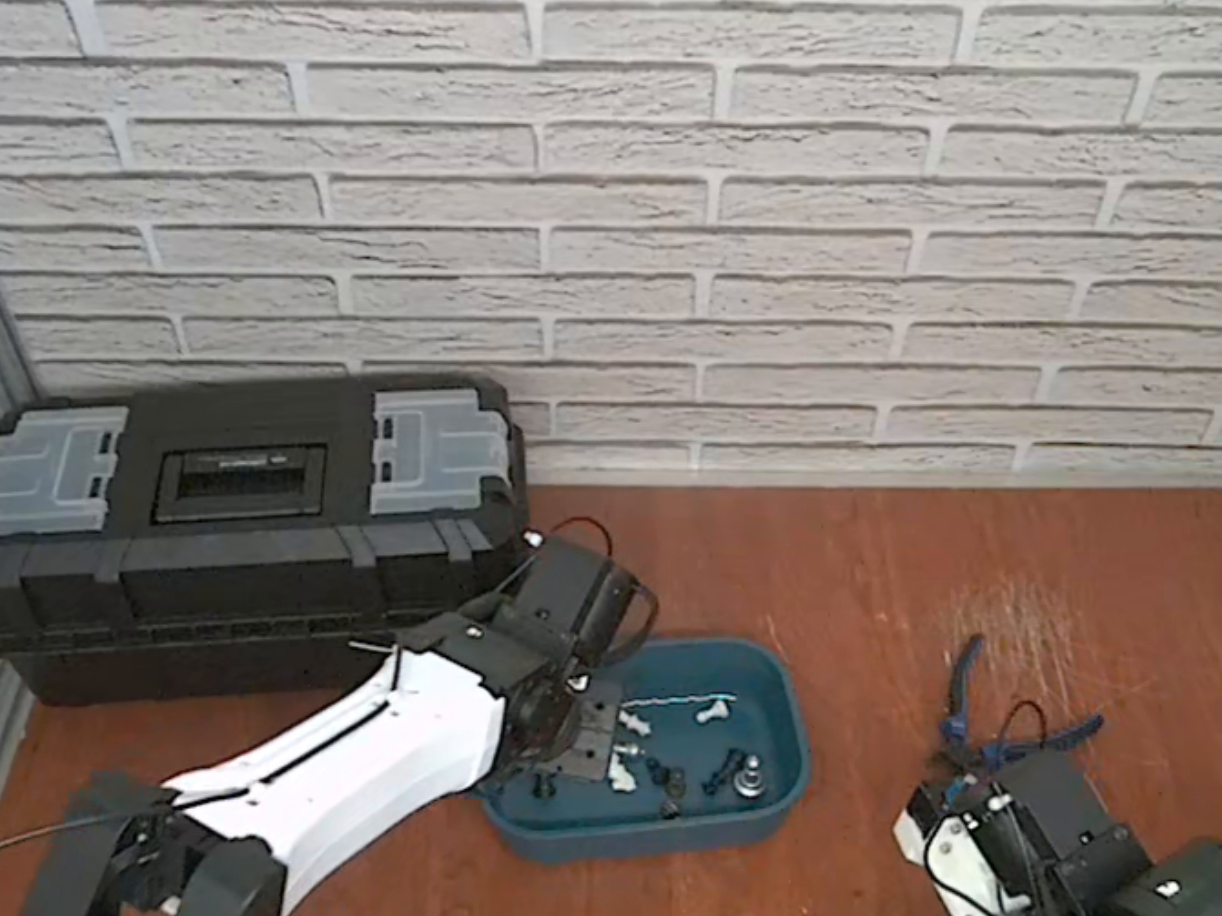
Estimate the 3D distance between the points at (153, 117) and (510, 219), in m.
0.28
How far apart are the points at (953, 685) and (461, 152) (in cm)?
57.7
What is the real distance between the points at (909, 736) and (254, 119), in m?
0.69
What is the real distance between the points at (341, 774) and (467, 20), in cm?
60.7
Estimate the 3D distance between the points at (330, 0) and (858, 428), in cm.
58.7
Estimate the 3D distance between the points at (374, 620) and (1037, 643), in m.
0.55
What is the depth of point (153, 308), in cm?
112.7
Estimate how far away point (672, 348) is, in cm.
115.8
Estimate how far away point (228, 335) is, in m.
1.15
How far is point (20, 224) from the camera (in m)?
1.06
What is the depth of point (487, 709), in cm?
64.4
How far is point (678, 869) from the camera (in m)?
0.98
